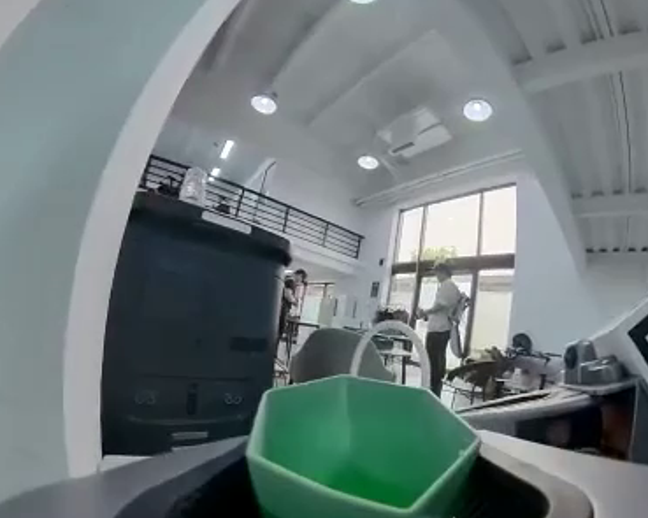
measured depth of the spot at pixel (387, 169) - 22 feet
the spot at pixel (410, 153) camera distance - 19 feet
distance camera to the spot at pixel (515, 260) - 14 feet
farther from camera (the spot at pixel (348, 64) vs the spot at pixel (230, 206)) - the spot at pixel (230, 206)
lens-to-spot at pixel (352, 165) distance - 23 feet
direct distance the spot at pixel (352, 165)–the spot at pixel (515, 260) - 15 feet
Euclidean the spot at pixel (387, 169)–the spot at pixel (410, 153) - 3 feet
